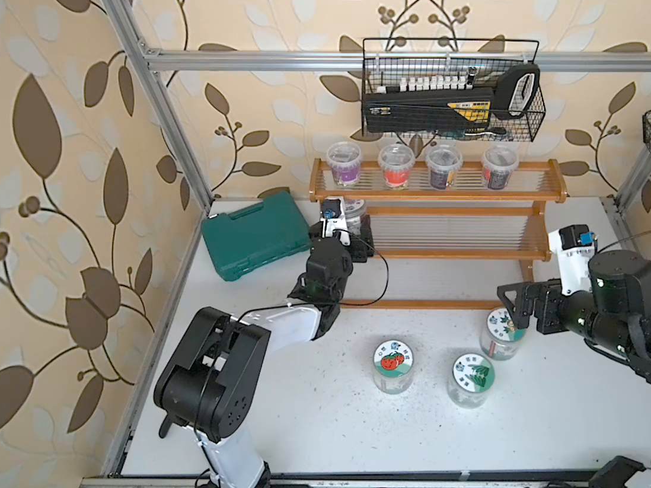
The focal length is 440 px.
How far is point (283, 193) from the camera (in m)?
1.183
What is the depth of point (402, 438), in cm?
83.9
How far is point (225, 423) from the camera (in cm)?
47.7
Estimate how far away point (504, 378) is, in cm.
93.5
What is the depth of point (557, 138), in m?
1.101
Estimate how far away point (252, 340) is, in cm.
50.1
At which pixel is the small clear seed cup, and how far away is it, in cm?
(444, 160), 81.9 cm
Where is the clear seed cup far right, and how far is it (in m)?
(499, 162), 0.811 m
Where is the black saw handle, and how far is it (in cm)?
(506, 83), 85.6 cm
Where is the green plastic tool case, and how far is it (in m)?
(242, 242), 1.102 m
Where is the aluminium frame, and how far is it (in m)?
(138, 61), 0.923 m
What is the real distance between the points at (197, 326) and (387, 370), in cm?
41.5
